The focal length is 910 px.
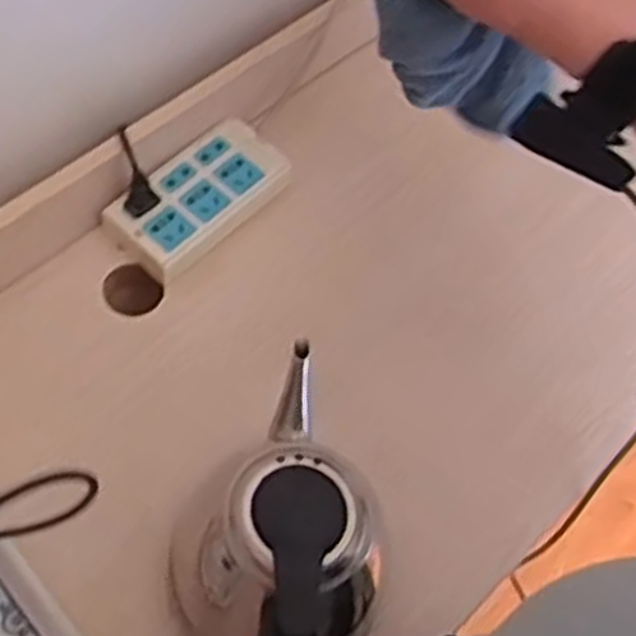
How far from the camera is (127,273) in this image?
739 millimetres

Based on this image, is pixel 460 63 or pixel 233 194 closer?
pixel 460 63

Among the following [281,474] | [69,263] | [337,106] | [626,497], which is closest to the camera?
[281,474]

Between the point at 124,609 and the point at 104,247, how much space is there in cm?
28.4

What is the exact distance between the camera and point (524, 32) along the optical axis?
19.75 inches

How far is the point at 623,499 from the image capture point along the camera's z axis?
1.48 meters

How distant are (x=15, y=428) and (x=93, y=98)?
0.37 metres

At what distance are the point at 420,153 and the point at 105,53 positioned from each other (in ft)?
1.02

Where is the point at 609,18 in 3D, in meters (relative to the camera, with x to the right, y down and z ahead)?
(0.149, -0.154, 0.479)

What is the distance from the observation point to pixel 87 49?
838 millimetres

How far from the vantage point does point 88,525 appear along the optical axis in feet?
2.16

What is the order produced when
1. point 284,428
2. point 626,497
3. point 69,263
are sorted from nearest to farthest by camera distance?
point 284,428, point 69,263, point 626,497

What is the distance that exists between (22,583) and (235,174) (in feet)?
1.18

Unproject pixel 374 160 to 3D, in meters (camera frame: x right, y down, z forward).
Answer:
(0.051, -0.143, 0.831)

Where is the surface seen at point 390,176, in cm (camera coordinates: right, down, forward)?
(6.5, -12.9, 83.6)

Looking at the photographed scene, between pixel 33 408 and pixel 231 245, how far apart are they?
0.21 metres

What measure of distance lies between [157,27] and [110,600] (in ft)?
1.67

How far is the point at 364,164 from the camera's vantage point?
833 millimetres

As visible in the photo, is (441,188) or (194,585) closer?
(194,585)

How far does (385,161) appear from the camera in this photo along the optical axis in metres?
0.83

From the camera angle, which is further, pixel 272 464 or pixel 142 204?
pixel 142 204

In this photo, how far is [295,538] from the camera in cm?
51.1

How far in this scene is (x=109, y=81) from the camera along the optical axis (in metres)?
0.86
